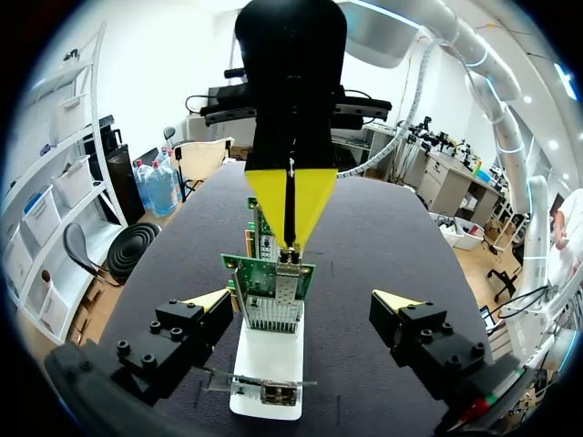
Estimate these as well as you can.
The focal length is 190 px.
Input: The point at column 430, row 147 is it farther from camera than the card at column 269, row 285? Format: JSON
Output: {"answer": true}
Input: Find the distance between the point at column 213, row 154 and the camera. I need it in m. Format: JSON
Output: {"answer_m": 1.223}
Input: I'm trying to figure out how much farther back the point at column 246, row 154 is than the point at column 273, row 346. Any idea, in m? Format: JSON
Output: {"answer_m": 2.550}
Input: Find out if the point at column 458, row 289 is farther than 0.53 m from the camera
Format: JSON
Output: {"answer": false}
Input: Compare the depth of the point at column 217, row 185 and the point at column 215, row 76. Which is farther? Format: JSON
Output: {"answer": "point at column 215, row 76"}
Input: need distance the card at column 269, row 285 to the point at column 215, row 76
I need it in m. Format: JSON
Output: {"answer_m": 3.468}
